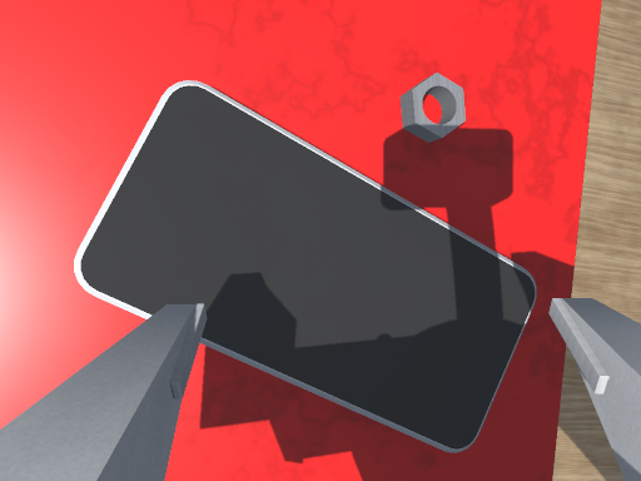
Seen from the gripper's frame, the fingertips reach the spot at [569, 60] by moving 8.3 centimetres right, 3.1 centimetres up and 11.8 centimetres forward.
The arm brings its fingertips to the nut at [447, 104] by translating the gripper 3.1 centimetres right, 2.2 centimetres up and 8.9 centimetres forward.
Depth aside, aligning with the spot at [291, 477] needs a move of 2.3 centimetres left and 8.3 centimetres down.
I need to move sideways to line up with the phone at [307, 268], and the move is 1.8 centimetres left.
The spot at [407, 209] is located 6.5 centimetres from the end effector's fingertips.
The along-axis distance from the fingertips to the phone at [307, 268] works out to 4.5 centimetres.
